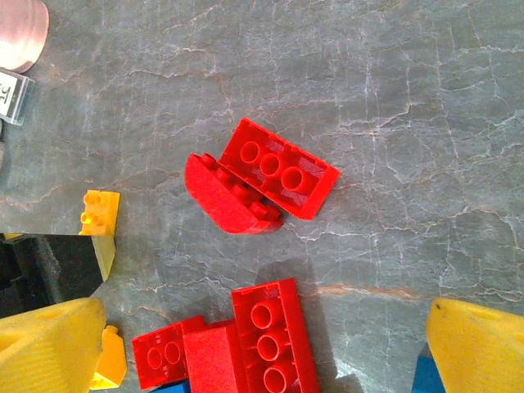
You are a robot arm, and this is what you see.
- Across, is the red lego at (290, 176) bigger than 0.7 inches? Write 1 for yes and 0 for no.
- 1
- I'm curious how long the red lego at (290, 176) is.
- Around 2.6 inches long.
